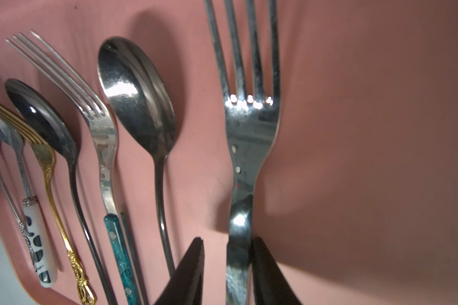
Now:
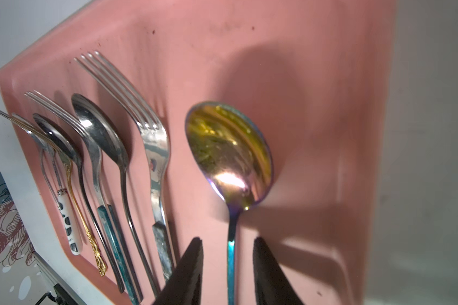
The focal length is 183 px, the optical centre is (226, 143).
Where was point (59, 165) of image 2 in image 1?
[29, 163]
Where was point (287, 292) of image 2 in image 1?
on the gripper
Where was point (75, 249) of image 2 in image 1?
[47, 279]
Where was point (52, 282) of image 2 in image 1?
out of view
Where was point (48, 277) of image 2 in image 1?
out of view
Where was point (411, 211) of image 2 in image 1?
out of view
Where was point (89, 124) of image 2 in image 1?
[132, 84]
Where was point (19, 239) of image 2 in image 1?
out of view
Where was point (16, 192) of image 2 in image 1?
out of view
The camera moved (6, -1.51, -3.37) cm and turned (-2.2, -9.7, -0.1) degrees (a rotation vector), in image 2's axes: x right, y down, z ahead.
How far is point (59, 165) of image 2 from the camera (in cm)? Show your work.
Same point in image 1: (29, 163)
Lens distortion: small
Corrected for the turn = (29, 163) rotated by (2.2, 9.7, 0.1) degrees = (86, 153)
Parallax in x = 86 - 59 = 27 px
Pixels from centre = 86 - 226 = -140 px
Depth = (focal length * move right - pixels from centre * move ahead) / parallax = (183 * 6 - (-140) * (-3.37)) / 27 = (1098 - 471.8) / 27 = 626.2 / 27 = 23.2 cm
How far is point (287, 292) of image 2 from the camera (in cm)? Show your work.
Same point in image 1: it moves with the camera, so can't triangulate
Depth by eye ≈ 6.1 cm
